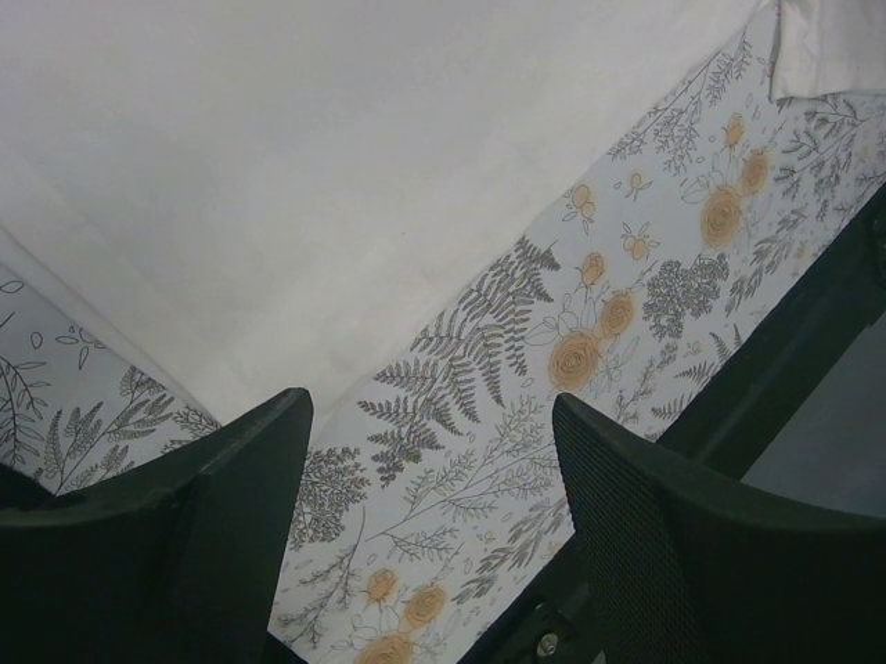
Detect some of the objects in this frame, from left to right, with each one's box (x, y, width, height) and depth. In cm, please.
1. white cloth: [0, 0, 768, 421]; 22.3 cm
2. white cloth: [772, 0, 114, 100]; 36.8 cm

